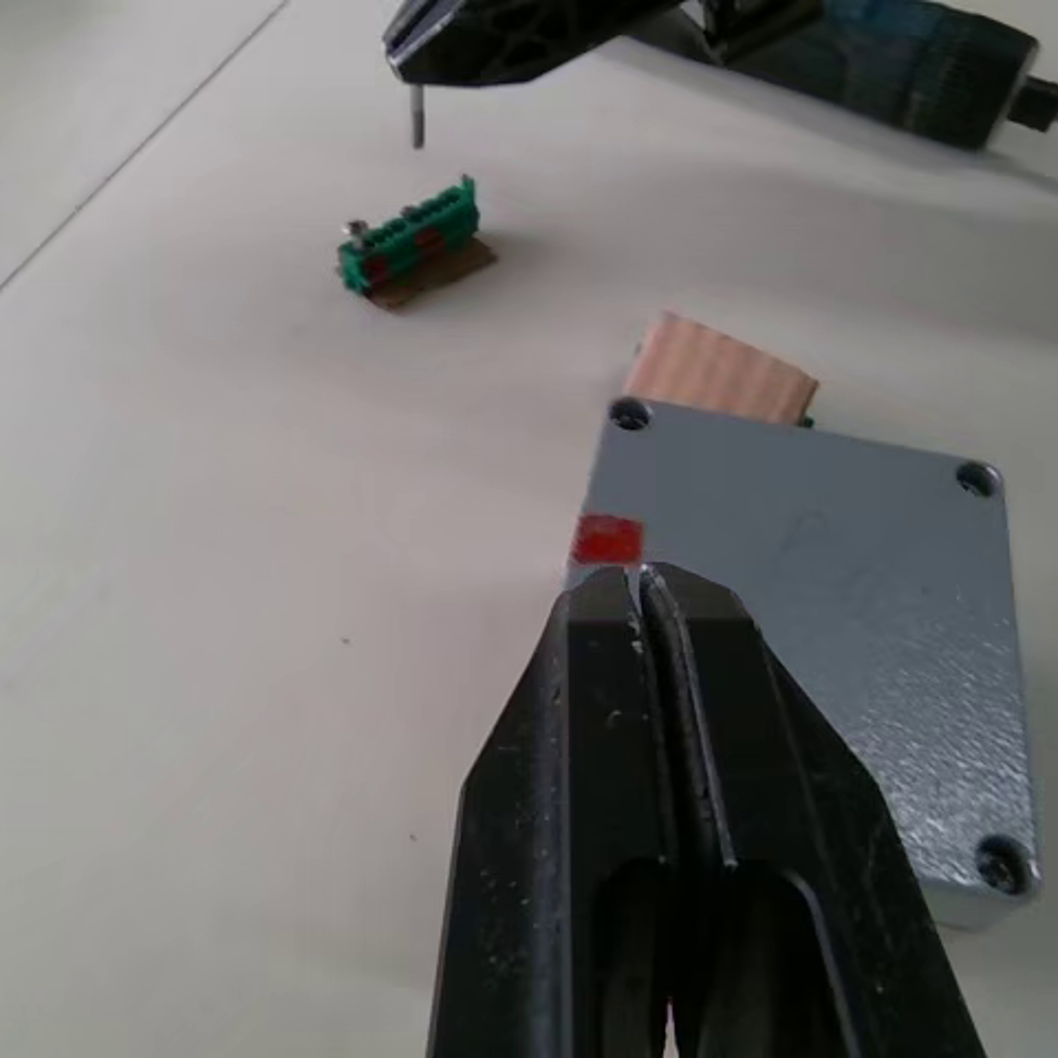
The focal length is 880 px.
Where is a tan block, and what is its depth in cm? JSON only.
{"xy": [730, 371], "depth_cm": 21.7}
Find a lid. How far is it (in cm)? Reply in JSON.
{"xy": [847, 578], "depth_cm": 14.6}
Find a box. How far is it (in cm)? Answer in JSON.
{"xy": [814, 640], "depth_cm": 13.9}
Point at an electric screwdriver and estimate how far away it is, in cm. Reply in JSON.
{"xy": [937, 69], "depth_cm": 28.8}
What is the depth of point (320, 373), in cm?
24.2
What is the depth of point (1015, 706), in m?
0.13
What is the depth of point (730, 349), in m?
0.22
